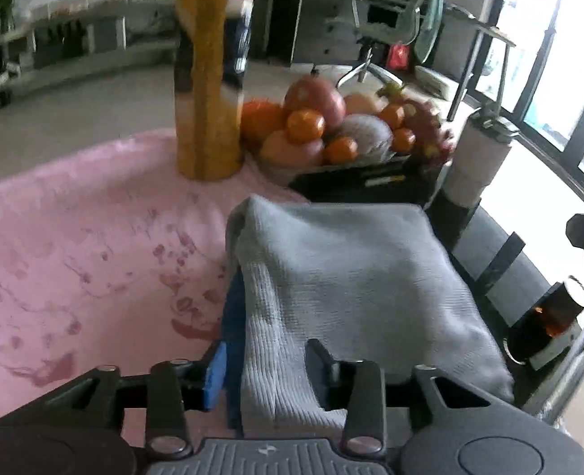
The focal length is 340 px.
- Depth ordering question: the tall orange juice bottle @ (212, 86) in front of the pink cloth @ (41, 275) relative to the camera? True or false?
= false
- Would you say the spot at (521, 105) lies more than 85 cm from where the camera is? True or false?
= true
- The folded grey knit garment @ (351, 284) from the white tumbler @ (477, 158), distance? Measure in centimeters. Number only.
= 33.1
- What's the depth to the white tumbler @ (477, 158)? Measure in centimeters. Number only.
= 44.0
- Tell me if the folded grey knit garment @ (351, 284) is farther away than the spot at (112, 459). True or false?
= true
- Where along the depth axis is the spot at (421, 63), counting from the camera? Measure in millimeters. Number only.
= 2377
